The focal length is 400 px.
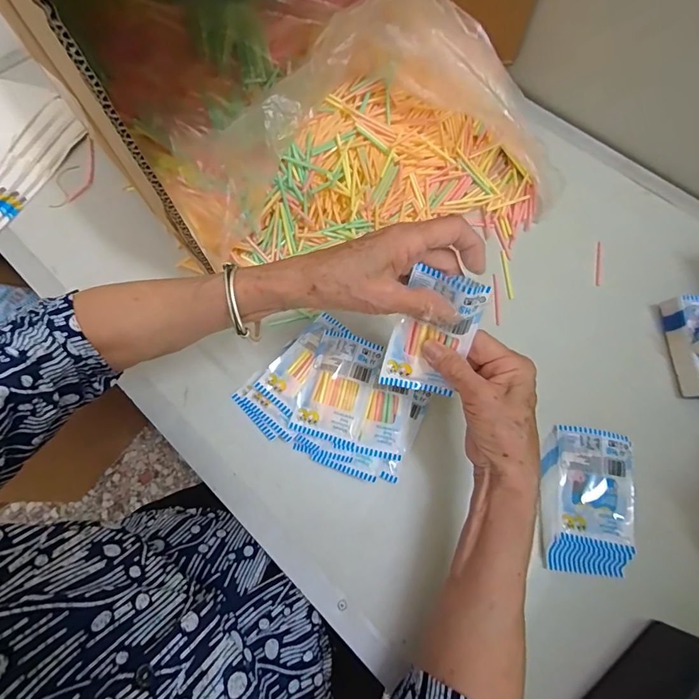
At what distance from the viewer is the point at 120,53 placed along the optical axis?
0.41 meters

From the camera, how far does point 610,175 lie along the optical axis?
0.53m

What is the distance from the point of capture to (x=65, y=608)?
0.22m

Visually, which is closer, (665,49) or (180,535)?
(180,535)

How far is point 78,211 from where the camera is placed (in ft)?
1.63

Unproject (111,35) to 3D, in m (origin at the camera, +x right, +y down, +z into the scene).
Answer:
(-0.246, -0.324, 0.414)

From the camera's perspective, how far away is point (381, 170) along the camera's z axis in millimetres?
474

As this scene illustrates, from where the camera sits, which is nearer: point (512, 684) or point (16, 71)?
point (512, 684)

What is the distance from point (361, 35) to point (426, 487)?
459mm

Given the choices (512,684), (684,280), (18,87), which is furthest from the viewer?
(18,87)

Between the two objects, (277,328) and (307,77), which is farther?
(277,328)

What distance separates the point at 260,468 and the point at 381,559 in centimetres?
13.9

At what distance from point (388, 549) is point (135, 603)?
205mm

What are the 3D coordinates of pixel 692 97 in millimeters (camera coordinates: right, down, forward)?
(530, -391, 621)

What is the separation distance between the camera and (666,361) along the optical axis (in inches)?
16.73

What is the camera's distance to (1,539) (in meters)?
0.23

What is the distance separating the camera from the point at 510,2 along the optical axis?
0.48 meters

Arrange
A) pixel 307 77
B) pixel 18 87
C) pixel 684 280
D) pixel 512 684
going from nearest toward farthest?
pixel 512 684 → pixel 307 77 → pixel 684 280 → pixel 18 87

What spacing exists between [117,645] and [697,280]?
669 millimetres

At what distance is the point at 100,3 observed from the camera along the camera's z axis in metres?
0.41

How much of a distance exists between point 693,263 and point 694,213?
0.06 meters

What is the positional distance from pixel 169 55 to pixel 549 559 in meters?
0.60

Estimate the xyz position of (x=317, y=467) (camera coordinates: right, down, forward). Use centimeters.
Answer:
(-3.1, 11.4, 38.6)
